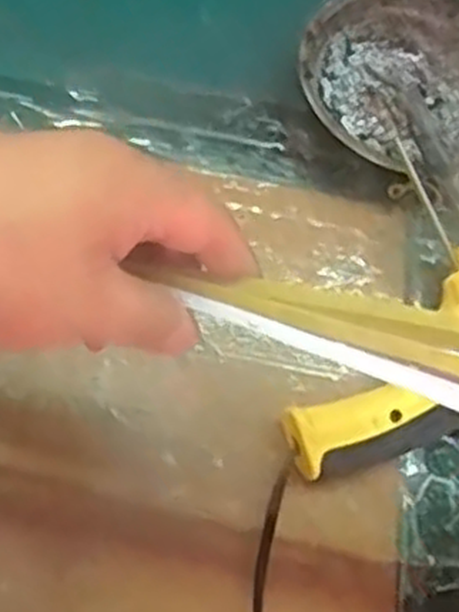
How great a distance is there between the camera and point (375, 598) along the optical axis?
41.7 cm

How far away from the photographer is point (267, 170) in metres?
0.480

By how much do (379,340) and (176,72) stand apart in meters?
0.262

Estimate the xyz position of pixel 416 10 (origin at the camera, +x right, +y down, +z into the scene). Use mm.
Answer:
(114, -180, 498)

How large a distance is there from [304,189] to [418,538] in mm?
187

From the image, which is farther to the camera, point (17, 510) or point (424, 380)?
point (17, 510)

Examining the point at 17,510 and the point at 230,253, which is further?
the point at 17,510

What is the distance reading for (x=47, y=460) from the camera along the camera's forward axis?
0.403 metres

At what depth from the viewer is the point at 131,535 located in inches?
15.44

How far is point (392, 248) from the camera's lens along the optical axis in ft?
1.571

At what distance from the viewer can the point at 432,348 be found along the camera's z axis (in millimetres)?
299

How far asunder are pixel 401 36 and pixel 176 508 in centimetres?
31.2

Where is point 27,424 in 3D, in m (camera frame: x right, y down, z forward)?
(-0.100, 0.057, 0.407)

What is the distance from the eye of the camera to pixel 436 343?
29.9 centimetres

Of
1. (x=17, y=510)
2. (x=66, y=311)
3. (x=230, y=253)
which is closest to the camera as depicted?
(x=66, y=311)

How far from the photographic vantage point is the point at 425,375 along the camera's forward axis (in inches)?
11.84

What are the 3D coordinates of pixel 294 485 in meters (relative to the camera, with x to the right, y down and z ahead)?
(0.029, 0.084, 0.424)

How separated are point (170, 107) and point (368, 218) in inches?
5.21

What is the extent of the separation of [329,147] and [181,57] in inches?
4.20

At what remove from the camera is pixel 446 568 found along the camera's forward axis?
1.403 ft

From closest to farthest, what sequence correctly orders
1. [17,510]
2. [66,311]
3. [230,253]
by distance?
[66,311], [230,253], [17,510]

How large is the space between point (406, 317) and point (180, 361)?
17.9 cm
